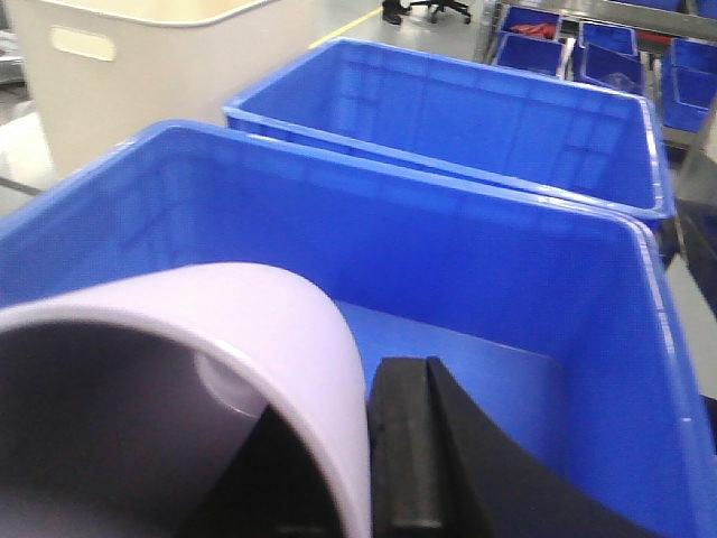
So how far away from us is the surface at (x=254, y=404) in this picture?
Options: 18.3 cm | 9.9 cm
18.3 cm
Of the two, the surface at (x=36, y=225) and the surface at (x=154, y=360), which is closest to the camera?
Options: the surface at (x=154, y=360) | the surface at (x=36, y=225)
the surface at (x=154, y=360)
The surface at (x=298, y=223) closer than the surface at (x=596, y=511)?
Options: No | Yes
No
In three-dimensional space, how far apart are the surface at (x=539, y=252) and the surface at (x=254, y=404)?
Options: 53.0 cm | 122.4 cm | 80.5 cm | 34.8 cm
34.8 cm
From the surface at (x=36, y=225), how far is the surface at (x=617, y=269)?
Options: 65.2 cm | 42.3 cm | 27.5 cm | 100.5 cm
42.3 cm
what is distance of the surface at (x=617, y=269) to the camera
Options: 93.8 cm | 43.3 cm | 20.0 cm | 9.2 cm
43.3 cm
